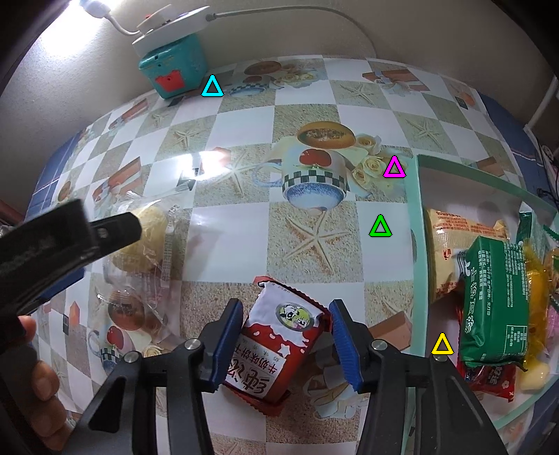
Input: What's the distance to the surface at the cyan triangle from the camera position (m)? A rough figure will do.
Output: About 0.23 m from the camera.
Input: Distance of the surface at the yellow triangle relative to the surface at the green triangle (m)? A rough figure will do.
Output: They're about 0.10 m apart.
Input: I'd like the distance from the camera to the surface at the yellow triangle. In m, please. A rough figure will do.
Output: About 0.11 m from the camera.
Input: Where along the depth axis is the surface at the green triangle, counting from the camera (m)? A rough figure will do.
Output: Roughly 0.15 m.
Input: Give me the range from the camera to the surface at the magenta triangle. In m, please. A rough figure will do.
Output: Its depth is about 0.16 m.
